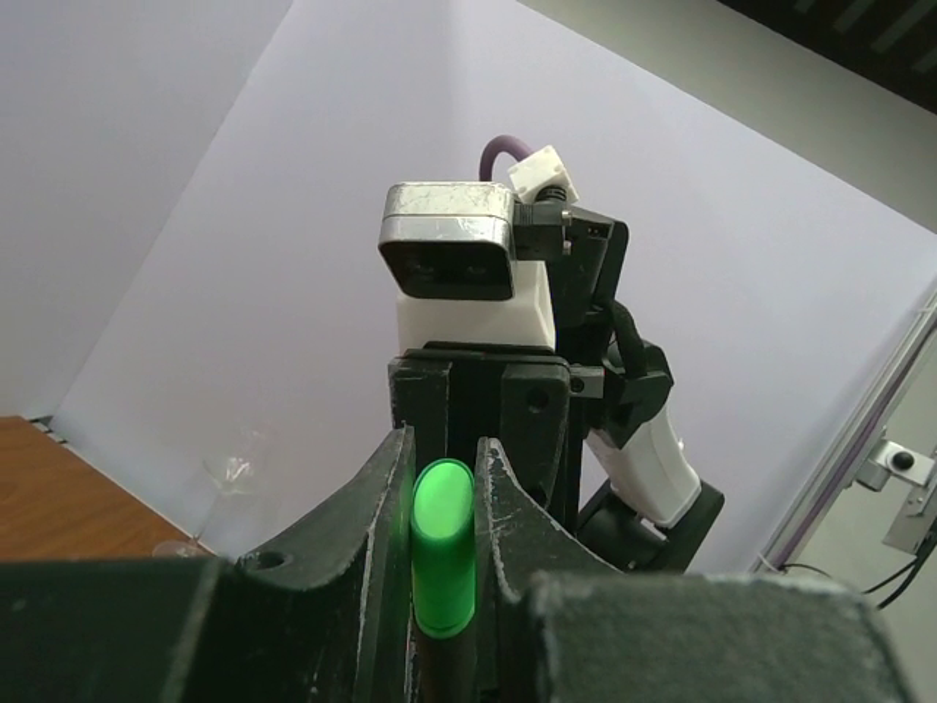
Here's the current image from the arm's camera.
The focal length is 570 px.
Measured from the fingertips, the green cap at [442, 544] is 3.7 centimeters away.
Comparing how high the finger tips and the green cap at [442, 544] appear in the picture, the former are higher.
